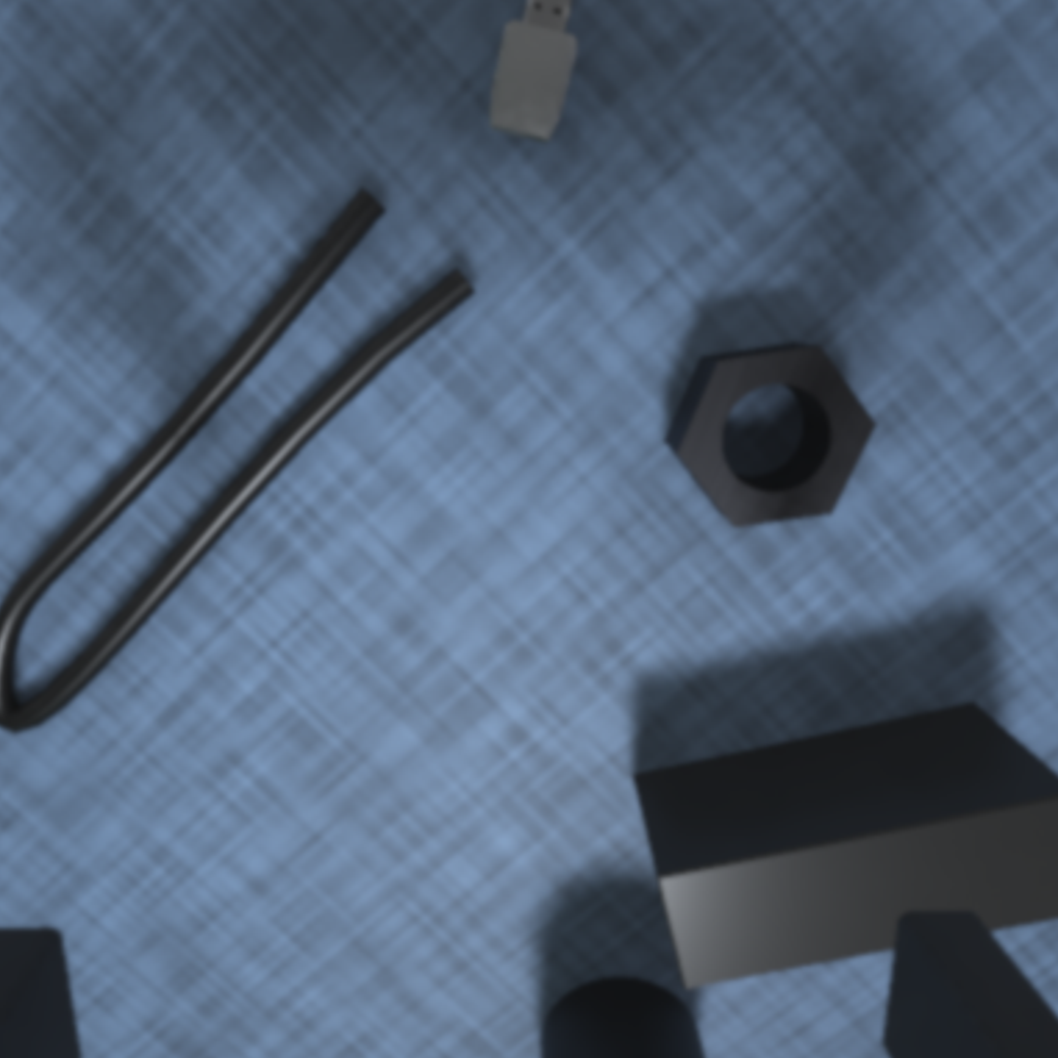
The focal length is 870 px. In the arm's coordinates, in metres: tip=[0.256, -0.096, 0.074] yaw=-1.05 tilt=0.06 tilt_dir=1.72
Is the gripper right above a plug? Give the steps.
Plug: at (534, 68)
Spot straight below the gripper: (499, 690)
Offset right in the picture ≈ 0.008 m
Offset up in the picture ≈ 0.126 m
Picture right, in the arm's axes = (cos(yaw), sin(yaw)) = (cos(-1.05), sin(-1.05)) = (0.498, -0.867)
Picture up, in the arm's axes = (-sin(yaw), cos(yaw)) = (0.867, 0.498)
Move = offset right × picture right + offset up × picture up = 0.008 × (0.498, -0.867) + 0.126 × (0.867, 0.498) = (0.113, 0.056) m
Goal = tip + move = (0.256, -0.096) + (0.113, 0.056) = (0.369, -0.040) m
Distance to move = √(0.113² + 0.056²) = 0.126 m
Lined up (within 0.02 m)? 0.126 ≥ 0.02, so no
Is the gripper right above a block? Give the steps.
Block: at (856, 842)
Spot straight below the gripper: (499, 690)
Offset right in the picture ≈ 0.067 m
Offset up in the picture ≈ -0.012 m
Picture right, in the arm's axes = (cos(yaw), sin(yaw)) = (cos(-1.05), sin(-1.05)) = (0.498, -0.867)
Picture up, in the arm's axes = (-sin(yaw), cos(yaw)) = (0.867, 0.498)
Move = offset right × picture right + offset up × picture up = 0.067 × (0.498, -0.867) + (-0.012) × (0.867, 0.498) = (0.023, -0.064) m
Goal = tip + move = (0.256, -0.096) + (0.023, -0.064) = (0.279, -0.160) m
Distance to move = √(0.023² + (-0.064)²) = 0.068 m
Lined up (within 0.02 m)? 0.068 ≥ 0.02, so no
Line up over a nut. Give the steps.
Nut: at (817, 445)
Spot straight below the gripper: (499, 690)
Offset right in the picture ≈ 0.063 m
Offset up in the picture ≈ 0.057 m
Picture right, in the arm's axes = (cos(yaw), sin(yaw)) = (cos(-1.05), sin(-1.05)) = (0.498, -0.867)
Picture up, in the arm's axes = (-sin(yaw), cos(yaw)) = (0.867, 0.498)
Move = offset right × picture right + offset up × picture up = 0.063 × (0.498, -0.867) + 0.057 × (0.867, 0.498) = (0.081, -0.026) m
Goal = tip + move = (0.256, -0.096) + (0.081, -0.026) = (0.337, -0.122) m
Distance to move = √(0.081² + (-0.026)²) = 0.085 m
Lined up before the move (within 0.02 m)? 0.085 ≥ 0.02, so no
